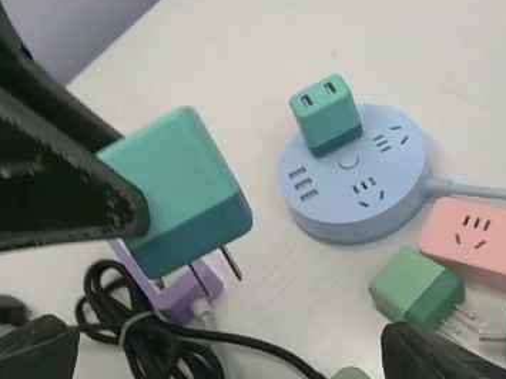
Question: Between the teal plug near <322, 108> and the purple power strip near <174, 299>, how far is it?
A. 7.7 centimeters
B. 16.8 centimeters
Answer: B. 16.8 centimeters

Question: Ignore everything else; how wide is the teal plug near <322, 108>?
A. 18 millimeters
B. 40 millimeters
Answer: B. 40 millimeters

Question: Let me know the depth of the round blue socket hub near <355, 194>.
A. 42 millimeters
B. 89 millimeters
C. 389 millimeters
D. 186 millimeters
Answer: C. 389 millimeters

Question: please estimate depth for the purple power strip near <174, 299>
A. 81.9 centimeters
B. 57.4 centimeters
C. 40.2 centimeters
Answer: C. 40.2 centimeters

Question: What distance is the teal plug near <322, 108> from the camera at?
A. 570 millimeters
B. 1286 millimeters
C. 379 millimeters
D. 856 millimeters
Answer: C. 379 millimeters

